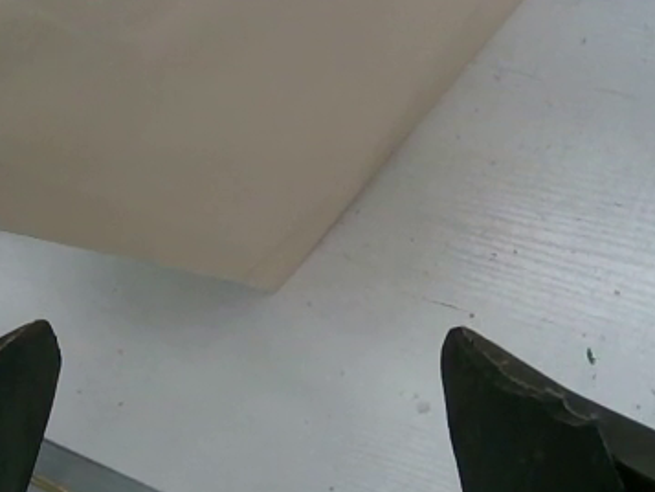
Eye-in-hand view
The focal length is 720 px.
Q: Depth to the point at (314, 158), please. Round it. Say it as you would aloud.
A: Thirty-one centimetres.
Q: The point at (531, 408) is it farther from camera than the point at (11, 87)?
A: No.
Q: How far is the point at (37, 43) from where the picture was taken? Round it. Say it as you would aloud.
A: Fifteen centimetres.
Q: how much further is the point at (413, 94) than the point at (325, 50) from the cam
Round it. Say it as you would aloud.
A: Eleven centimetres.
